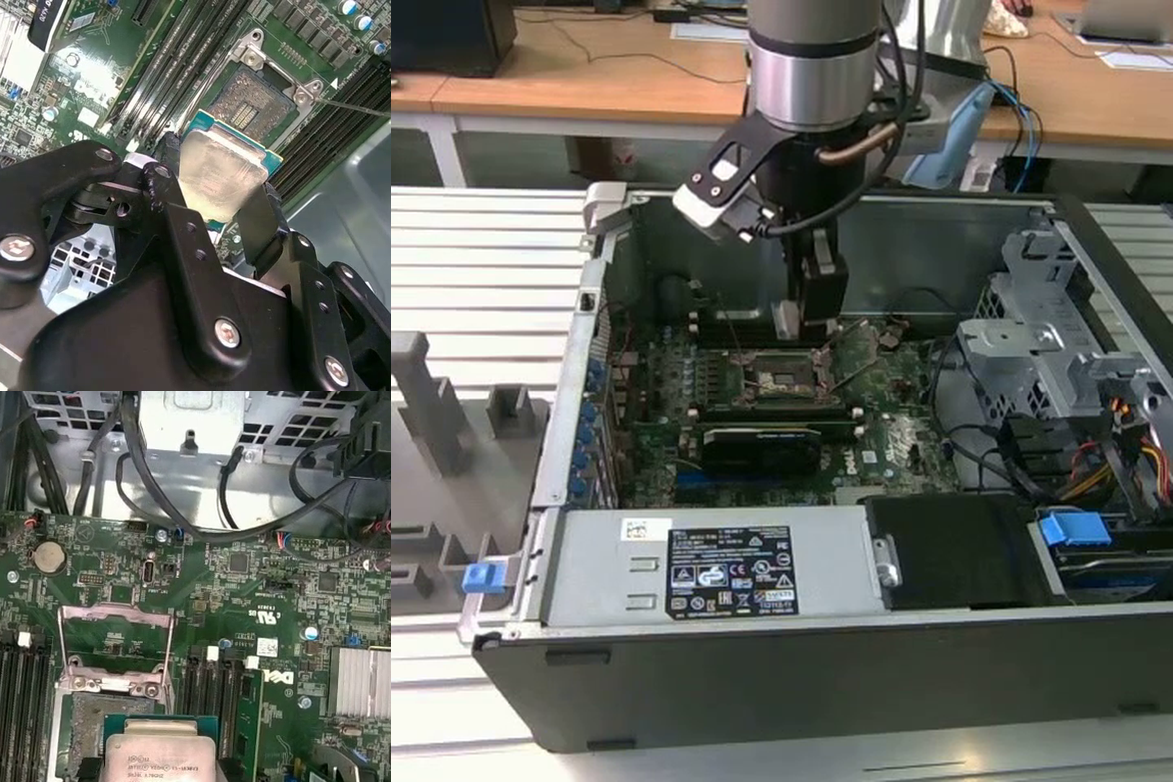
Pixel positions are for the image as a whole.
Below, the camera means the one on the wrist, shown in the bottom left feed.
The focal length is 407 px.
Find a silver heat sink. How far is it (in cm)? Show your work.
Pixel: (367, 682)
Edges: (367, 717), (371, 649)
Apparent size = sqrt((371 - 367)^2 + (717 - 649)^2) = 68 px
True size: about 4.2 cm
Depth = focal length * true size / apparent size = 407 * 4.2 / 68 = 25.1 cm
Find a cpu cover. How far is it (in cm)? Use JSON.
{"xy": [115, 614], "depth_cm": 26.2}
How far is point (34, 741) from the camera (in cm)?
25.5
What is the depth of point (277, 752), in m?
0.25
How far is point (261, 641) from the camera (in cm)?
25.9
